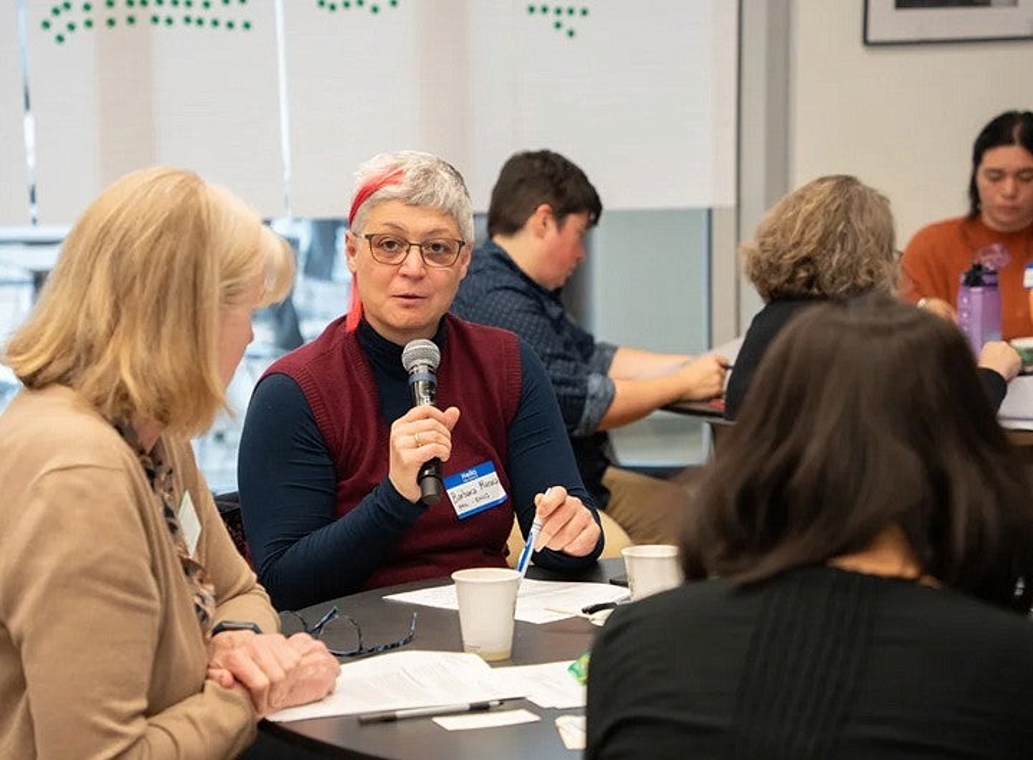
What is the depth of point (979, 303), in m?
5.415
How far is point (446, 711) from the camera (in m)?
3.573
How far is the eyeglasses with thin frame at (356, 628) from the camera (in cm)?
389.5
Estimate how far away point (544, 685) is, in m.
3.672
